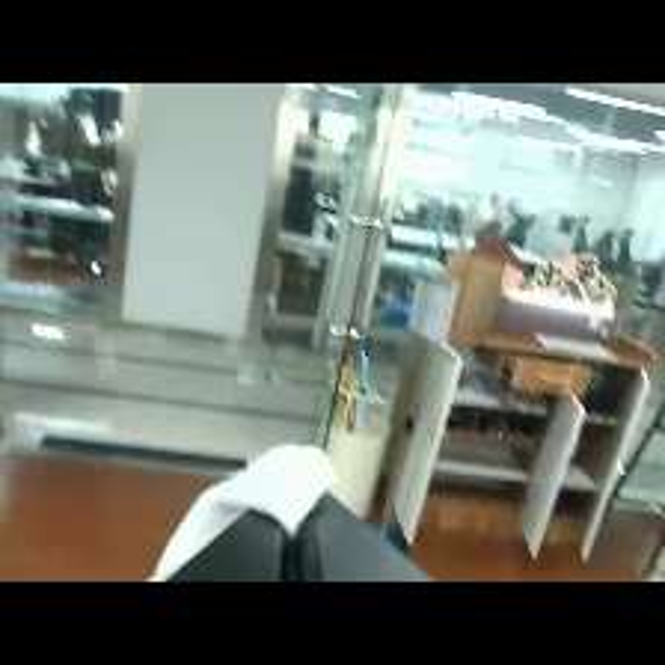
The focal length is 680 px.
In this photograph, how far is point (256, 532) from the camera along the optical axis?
15.5 cm

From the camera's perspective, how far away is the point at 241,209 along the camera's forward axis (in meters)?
2.641

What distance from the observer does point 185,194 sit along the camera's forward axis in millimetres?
2617

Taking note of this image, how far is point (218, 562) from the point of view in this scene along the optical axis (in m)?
0.137

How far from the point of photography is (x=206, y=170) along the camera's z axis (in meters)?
2.588

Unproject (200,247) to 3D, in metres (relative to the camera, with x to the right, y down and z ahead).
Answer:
(-0.349, -0.481, 2.690)

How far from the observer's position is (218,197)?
262.3 centimetres

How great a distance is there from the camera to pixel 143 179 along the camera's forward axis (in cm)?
259.5

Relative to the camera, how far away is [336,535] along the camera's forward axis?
0.506ft

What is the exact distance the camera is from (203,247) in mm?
2691
